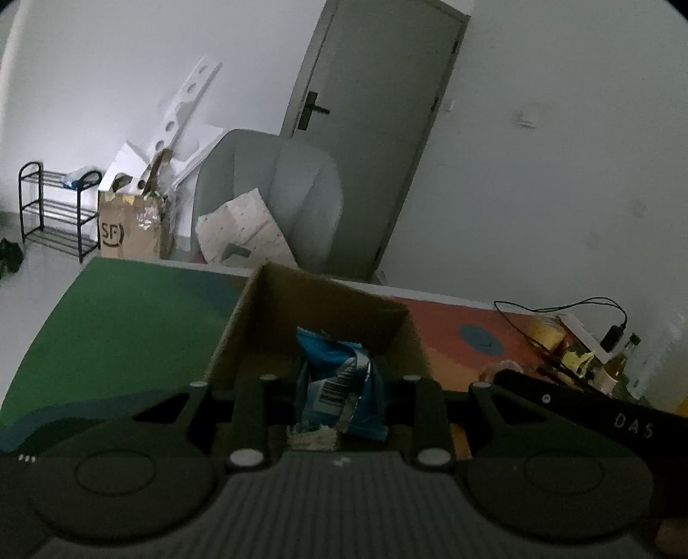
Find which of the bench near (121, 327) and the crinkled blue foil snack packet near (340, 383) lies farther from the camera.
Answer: bench
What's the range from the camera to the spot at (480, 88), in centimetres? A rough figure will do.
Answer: 136
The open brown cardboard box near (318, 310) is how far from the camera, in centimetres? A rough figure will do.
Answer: 31
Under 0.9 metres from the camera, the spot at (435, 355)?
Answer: Yes
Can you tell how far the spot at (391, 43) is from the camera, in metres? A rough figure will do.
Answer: 1.47
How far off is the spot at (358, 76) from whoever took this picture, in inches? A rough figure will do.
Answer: 61
